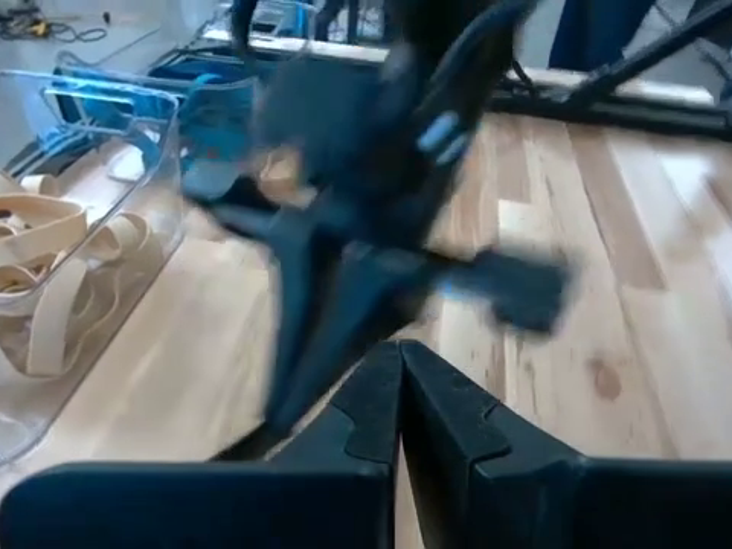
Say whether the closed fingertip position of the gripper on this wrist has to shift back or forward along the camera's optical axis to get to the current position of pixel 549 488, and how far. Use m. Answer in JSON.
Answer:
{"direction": "back", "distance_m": 0.068}

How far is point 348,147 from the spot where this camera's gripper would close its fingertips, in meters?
0.094

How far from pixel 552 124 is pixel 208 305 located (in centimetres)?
47.8

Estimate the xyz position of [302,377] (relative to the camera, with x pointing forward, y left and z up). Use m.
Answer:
(0.195, 0.025, -0.041)

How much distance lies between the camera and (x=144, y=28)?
11.458 feet

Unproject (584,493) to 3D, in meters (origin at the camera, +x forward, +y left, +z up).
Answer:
(0.037, -0.016, -0.016)

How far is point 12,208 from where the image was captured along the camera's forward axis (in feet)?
1.082

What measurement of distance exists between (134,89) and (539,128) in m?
0.446

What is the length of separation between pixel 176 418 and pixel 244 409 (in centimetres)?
3.8

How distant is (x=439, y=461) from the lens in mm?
73

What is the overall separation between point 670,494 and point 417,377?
0.051 metres

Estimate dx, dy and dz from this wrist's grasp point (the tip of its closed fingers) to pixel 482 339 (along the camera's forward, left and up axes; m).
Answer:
(0.229, -0.071, -0.024)

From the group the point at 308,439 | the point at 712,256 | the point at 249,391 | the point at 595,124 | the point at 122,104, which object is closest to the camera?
the point at 308,439

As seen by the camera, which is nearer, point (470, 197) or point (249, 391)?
point (249, 391)

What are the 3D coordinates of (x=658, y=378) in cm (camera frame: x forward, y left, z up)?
(32.5, -19.1, -6.9)

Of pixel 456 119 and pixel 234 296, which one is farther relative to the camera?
pixel 234 296

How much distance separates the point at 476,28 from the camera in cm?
18.5

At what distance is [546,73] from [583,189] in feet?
0.944

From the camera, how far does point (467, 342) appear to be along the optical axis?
337 mm

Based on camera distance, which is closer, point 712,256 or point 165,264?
point 165,264

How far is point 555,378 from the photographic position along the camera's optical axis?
0.319 m

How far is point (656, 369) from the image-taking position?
330mm

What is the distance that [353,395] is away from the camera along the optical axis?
0.252 feet

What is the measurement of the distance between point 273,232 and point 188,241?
212 mm

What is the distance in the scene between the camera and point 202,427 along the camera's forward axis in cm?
27.4

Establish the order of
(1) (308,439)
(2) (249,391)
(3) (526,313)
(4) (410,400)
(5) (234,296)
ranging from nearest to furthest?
(1) (308,439), (4) (410,400), (3) (526,313), (2) (249,391), (5) (234,296)

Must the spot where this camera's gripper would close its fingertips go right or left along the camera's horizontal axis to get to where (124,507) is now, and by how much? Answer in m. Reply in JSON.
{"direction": "left", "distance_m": 0.025}
